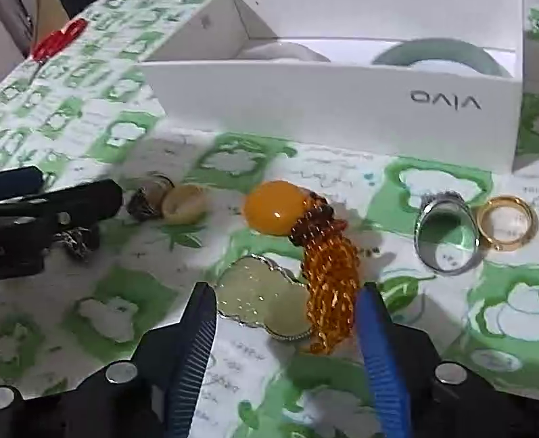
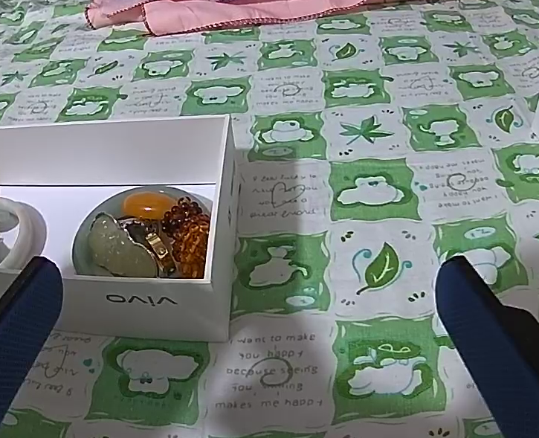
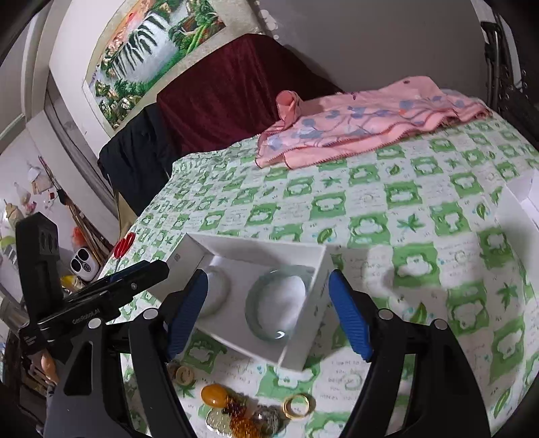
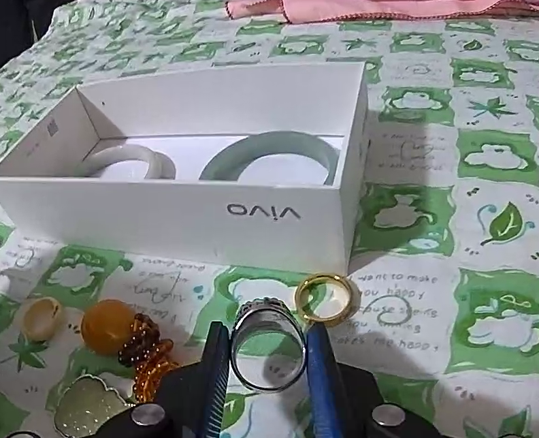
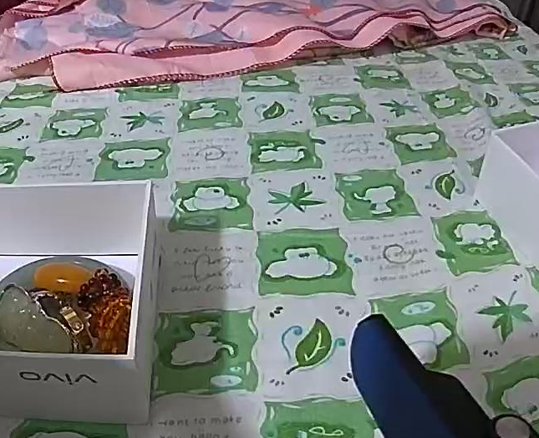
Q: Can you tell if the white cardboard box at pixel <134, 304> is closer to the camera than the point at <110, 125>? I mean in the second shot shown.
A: yep
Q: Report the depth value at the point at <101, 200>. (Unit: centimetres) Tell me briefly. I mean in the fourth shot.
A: Close to 16.7 centimetres.
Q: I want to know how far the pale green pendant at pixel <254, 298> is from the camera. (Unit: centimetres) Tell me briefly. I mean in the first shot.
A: Around 15.0 centimetres.
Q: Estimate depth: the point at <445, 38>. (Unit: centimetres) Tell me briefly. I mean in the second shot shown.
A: Maybe 33.5 centimetres.
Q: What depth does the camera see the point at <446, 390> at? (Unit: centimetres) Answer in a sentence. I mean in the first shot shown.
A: It's 6.6 centimetres away.
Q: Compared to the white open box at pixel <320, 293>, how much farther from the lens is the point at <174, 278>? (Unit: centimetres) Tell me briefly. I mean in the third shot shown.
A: by 8.2 centimetres
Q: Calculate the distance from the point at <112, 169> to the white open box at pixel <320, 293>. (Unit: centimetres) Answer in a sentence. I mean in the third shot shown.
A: I get 114.9 centimetres.
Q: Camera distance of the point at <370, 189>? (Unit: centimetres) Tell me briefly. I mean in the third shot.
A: 23.1 centimetres, roughly.
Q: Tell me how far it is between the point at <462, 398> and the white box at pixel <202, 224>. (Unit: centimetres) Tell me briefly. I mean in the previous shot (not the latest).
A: Close to 11.3 centimetres.
